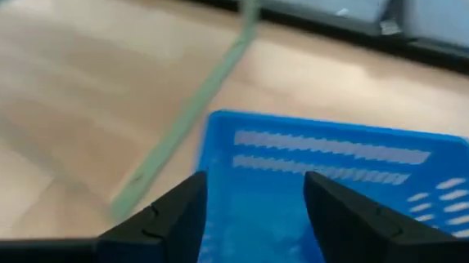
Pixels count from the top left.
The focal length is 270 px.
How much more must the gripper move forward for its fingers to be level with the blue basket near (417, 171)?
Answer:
57 mm
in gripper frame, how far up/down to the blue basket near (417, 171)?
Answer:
24 mm down
